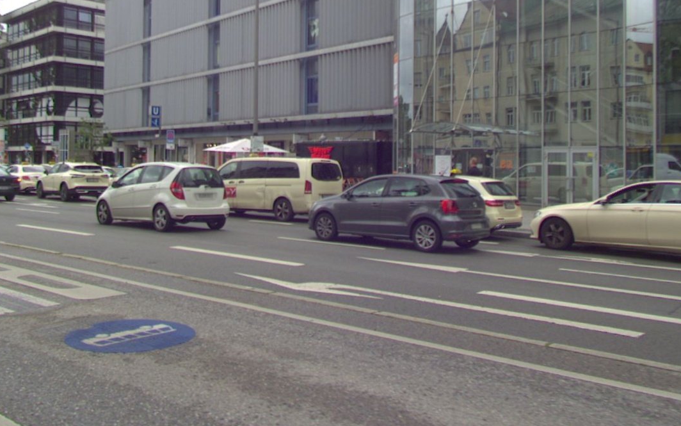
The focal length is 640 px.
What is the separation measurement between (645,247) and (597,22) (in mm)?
11913

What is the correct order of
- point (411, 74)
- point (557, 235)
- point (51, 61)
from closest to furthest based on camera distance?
point (557, 235)
point (411, 74)
point (51, 61)

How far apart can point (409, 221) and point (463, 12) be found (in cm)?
1595

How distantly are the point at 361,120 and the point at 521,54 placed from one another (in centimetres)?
1538

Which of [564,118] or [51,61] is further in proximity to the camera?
[51,61]

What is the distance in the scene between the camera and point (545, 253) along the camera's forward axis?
43.6 ft

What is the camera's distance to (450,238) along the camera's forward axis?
38.1 ft

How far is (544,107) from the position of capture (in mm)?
24238

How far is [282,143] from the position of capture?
44962mm

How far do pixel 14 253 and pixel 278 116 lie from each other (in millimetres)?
33415

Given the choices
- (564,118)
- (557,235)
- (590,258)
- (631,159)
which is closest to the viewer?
(590,258)

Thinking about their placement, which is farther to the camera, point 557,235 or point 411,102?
point 411,102

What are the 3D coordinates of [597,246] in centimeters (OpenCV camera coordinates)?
(488, 58, 1279)

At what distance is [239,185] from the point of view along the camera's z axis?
14588 mm

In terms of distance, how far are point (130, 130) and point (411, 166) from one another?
39.2 m

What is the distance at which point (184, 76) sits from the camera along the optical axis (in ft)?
167

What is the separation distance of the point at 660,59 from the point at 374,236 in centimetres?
1273

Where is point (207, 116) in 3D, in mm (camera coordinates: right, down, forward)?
(-10612, -7441, 49732)

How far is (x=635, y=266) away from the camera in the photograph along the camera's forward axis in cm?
1165

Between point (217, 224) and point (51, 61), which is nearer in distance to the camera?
point (217, 224)

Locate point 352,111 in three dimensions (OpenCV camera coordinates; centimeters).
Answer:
(69, -582, 3734)

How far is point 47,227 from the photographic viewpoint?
16.0m

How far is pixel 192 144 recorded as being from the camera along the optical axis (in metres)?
53.8
